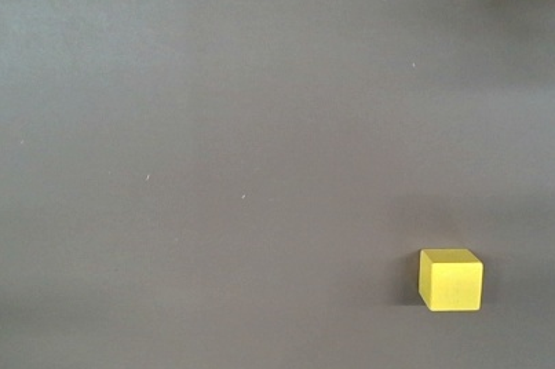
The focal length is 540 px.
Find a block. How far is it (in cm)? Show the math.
Pixel: (452, 273)
Edge pixels: (419, 280), (481, 280)
Span in pixels = 481 - 419 = 62 px
Actual span ≈ 6.0 cm
Distance = focal length * actual span / span in pixels = 540 * 6.0 / 62 = 52.3 cm
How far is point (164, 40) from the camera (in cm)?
51.1
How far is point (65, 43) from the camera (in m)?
0.514
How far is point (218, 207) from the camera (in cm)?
55.0
